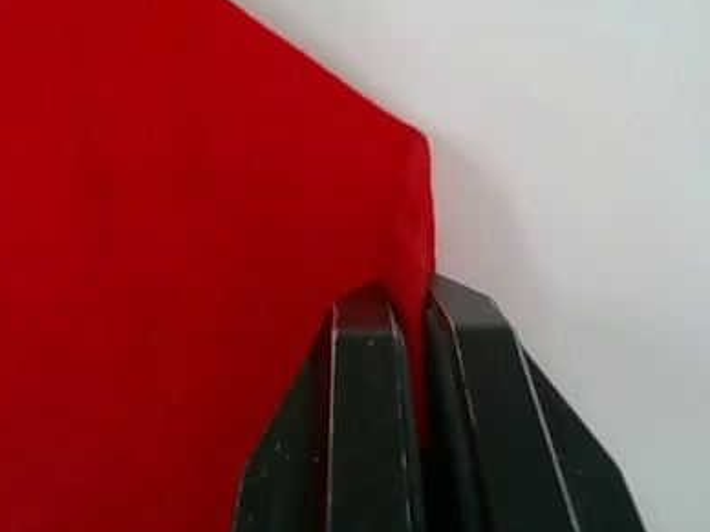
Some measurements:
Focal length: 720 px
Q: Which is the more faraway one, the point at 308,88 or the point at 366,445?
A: the point at 308,88
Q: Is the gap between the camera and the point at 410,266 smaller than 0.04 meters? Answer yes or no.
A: no
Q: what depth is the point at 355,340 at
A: about 0.073 meters
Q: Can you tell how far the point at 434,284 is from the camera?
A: about 0.086 meters
